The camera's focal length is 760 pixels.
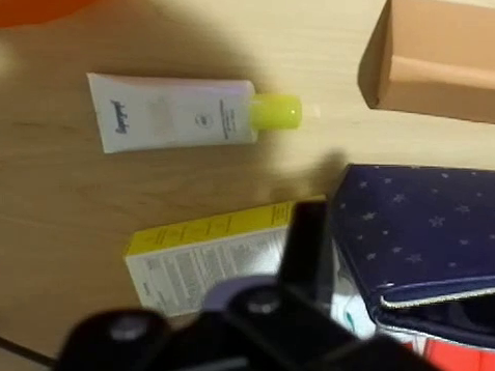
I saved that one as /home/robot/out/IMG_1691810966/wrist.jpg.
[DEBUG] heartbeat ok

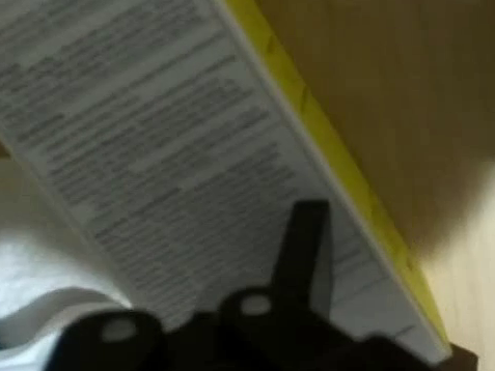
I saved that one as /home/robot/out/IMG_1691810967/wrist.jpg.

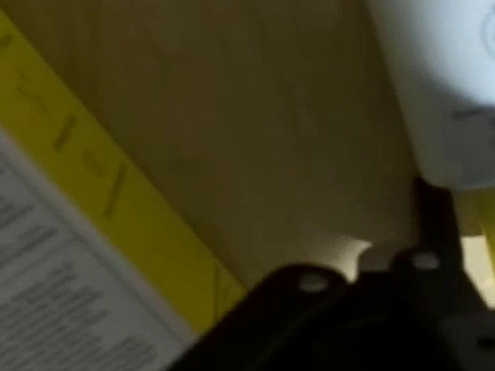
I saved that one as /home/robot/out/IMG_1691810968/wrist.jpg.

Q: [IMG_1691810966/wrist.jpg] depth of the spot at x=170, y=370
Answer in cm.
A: 11.2
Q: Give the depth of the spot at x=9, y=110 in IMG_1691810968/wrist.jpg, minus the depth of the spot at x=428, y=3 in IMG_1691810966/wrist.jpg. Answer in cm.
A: -31.8
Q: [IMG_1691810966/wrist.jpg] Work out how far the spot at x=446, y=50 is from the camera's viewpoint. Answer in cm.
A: 41.0
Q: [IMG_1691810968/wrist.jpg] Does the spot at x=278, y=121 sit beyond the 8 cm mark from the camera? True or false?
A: True.
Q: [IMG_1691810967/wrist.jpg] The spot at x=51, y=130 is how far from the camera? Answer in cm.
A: 14.7
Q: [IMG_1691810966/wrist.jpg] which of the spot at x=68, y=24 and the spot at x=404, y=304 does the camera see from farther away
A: spot at x=68, y=24
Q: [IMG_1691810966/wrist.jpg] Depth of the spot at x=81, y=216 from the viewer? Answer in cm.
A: 53.9
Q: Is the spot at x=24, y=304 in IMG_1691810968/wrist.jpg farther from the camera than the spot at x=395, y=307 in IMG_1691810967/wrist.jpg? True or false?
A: False.
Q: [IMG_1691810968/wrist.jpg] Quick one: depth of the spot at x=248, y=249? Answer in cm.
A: 17.0
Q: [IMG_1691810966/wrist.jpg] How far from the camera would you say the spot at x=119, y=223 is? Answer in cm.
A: 53.9
